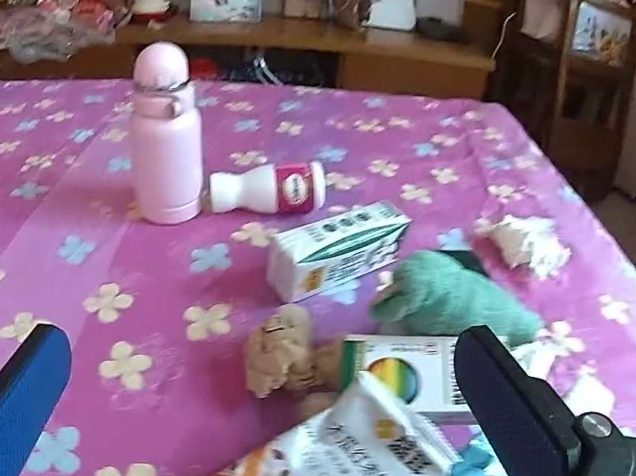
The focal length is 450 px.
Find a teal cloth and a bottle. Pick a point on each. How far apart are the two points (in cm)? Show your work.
Teal cloth: at (434, 297), depth ≈ 23.9 cm
Bottle: at (164, 124), depth ≈ 37.5 cm
Difference across the image ≈ 21.6 cm
Depth difference = 37.5 − 23.9 = 13.6 cm
Straight-line distance = √(difference across the image² + depth difference²) = √(21.6² + 13.6²) = 25.5 cm
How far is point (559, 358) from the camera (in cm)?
28.9
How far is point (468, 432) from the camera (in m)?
0.243
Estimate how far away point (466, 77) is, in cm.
138.8
